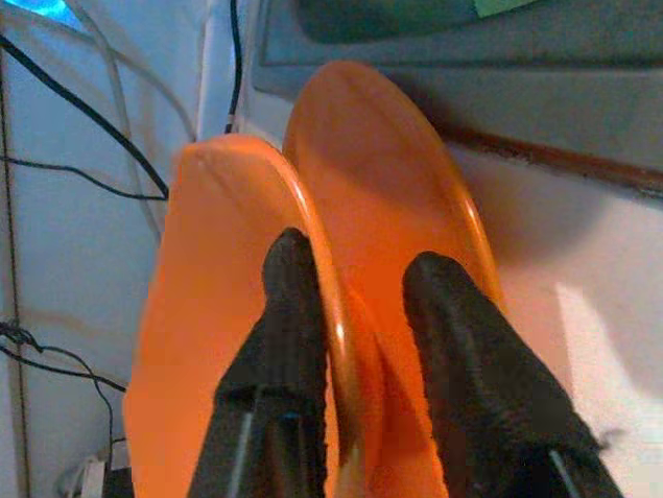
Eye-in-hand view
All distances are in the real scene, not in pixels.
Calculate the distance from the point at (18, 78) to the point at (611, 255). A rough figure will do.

42 cm

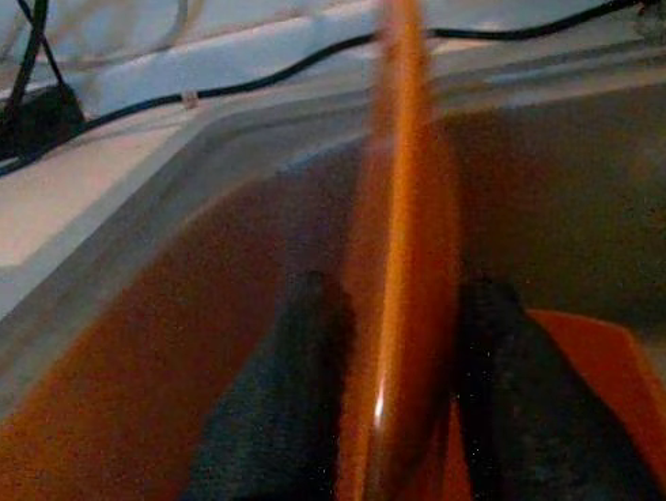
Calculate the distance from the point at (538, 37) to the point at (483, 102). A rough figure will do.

7 cm

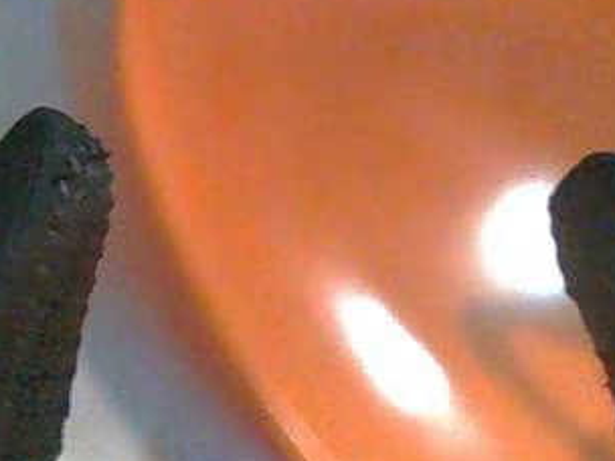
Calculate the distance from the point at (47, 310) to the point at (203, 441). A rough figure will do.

7 cm

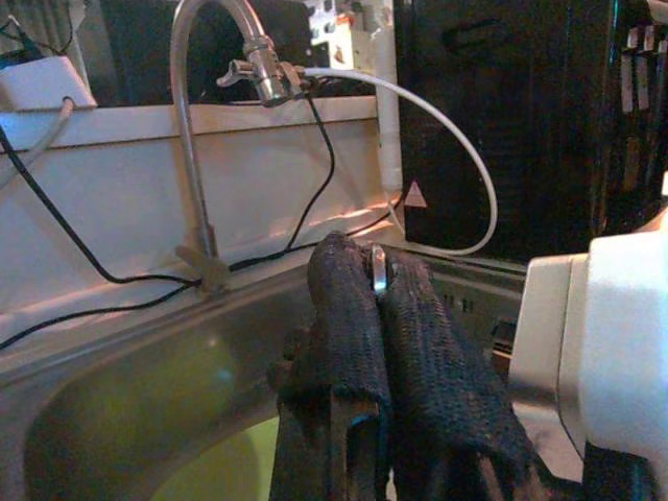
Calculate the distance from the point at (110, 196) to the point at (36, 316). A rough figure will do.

15 cm

